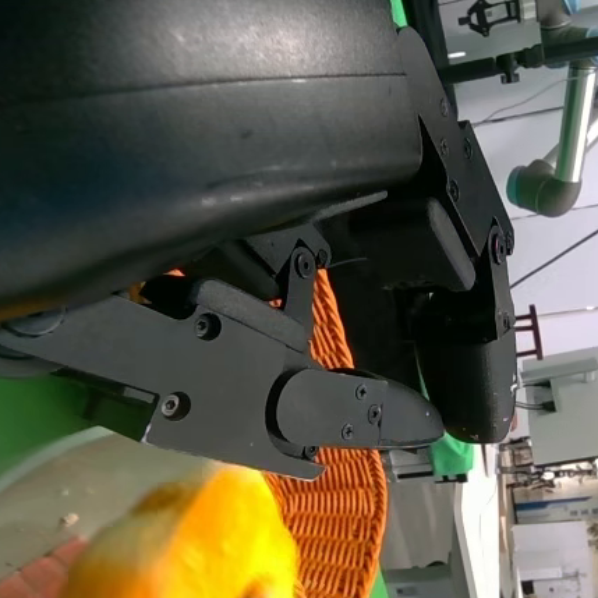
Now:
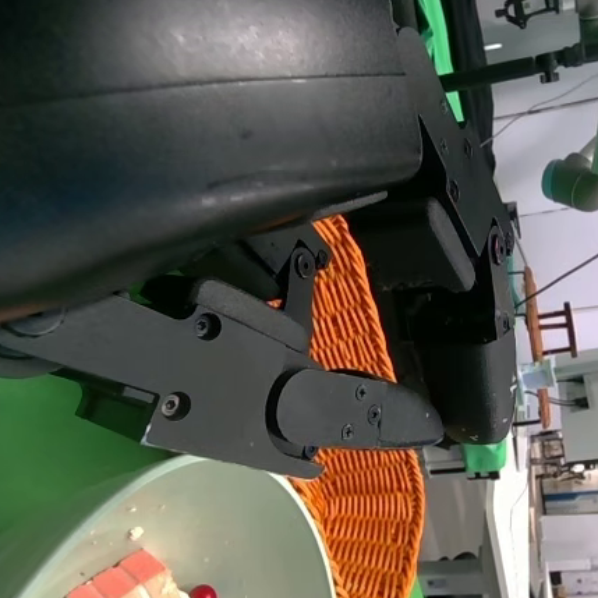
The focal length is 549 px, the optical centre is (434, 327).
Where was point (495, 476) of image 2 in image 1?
[463, 478]
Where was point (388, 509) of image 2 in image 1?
[349, 505]
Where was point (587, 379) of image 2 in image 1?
[554, 383]
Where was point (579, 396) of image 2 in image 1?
[546, 400]
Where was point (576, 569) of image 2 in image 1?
[548, 578]
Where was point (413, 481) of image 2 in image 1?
[375, 476]
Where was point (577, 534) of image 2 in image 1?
[548, 542]
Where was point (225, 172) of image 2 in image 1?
on the gripper
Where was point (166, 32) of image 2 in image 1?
on the gripper
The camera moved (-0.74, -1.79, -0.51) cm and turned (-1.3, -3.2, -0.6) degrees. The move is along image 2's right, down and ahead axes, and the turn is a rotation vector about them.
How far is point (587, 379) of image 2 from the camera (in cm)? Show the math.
Same point in image 1: (554, 383)
Lens distortion: small
Corrected for the turn = (554, 383) rotated by (1.3, 3.2, 0.6) degrees = (586, 373)
Parallax in y = 373 − 379 = -6 px, too small to triangulate
Estimated depth ≈ 149.5 cm
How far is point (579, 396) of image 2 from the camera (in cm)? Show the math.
Same point in image 1: (546, 400)
Lens distortion: small
Corrected for the turn = (546, 400) rotated by (1.3, 3.2, 0.6) degrees = (577, 390)
Parallax in y = 390 − 396 = -6 px, too small to triangulate
Estimated depth ≈ 147.6 cm
